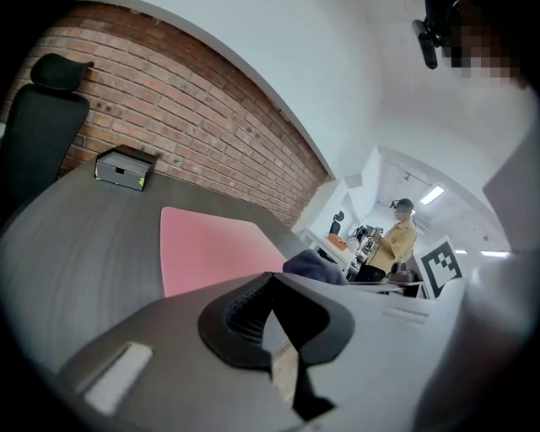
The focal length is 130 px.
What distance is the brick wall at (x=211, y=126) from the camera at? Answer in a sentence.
The depth of the brick wall at (x=211, y=126) is 56.7 cm.
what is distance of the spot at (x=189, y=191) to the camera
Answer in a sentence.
The distance between the lens and the spot at (x=189, y=191) is 56.3 cm.
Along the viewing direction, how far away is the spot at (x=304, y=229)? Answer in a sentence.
The range from the camera to the spot at (x=304, y=229) is 156.1 cm.
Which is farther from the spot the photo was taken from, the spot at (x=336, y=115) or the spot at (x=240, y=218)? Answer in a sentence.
When the spot at (x=336, y=115) and the spot at (x=240, y=218) are compared by camera distance, the farther is the spot at (x=336, y=115).
